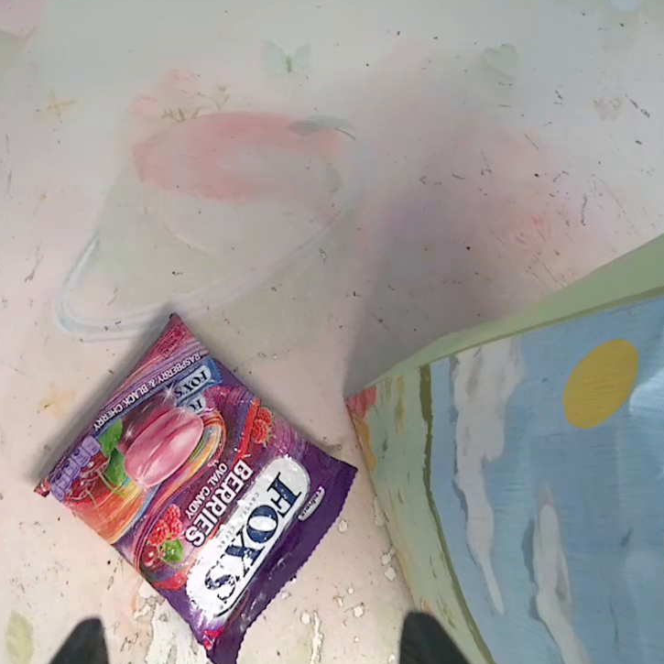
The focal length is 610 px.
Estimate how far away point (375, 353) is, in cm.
45.2
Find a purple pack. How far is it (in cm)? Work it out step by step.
Pixel: (211, 494)
Edge pixels: (102, 409), (294, 575)
Size in the image = sqrt((294 - 102)^2 + (575 - 409)^2) = 254 px
Physical size: about 15.2 cm
Depth = focal length * physical size / size in the image = 610 * 15.2 / 254 = 36.5 cm
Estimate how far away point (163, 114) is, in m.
0.498
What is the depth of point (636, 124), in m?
0.552
